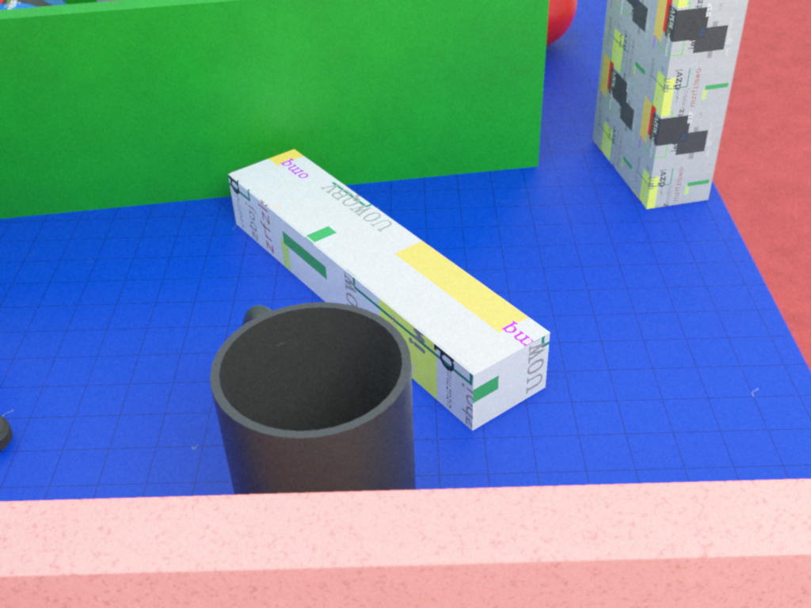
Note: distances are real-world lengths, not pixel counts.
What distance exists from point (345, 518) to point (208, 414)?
23.5cm

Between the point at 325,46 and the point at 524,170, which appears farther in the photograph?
the point at 524,170

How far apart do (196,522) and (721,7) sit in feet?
1.30

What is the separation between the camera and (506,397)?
41.6 centimetres

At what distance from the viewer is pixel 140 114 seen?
1.744 ft

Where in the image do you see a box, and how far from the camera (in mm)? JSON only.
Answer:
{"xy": [396, 284], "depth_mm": 441}

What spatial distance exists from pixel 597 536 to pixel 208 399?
0.27 metres

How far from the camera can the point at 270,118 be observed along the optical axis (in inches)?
21.41

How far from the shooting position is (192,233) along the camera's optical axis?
0.54 m

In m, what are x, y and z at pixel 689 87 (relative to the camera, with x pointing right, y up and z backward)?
(0.152, 0.116, -0.502)

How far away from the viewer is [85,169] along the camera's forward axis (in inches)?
21.57

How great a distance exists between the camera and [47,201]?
557mm

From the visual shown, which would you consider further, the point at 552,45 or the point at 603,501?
the point at 552,45

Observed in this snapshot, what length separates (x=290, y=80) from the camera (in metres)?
0.53

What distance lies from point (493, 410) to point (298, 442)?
145mm

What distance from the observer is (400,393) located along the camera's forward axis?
302 millimetres

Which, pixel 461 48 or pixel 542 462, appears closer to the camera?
pixel 542 462

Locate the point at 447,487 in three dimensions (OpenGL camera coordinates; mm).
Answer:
(18, -76, -389)
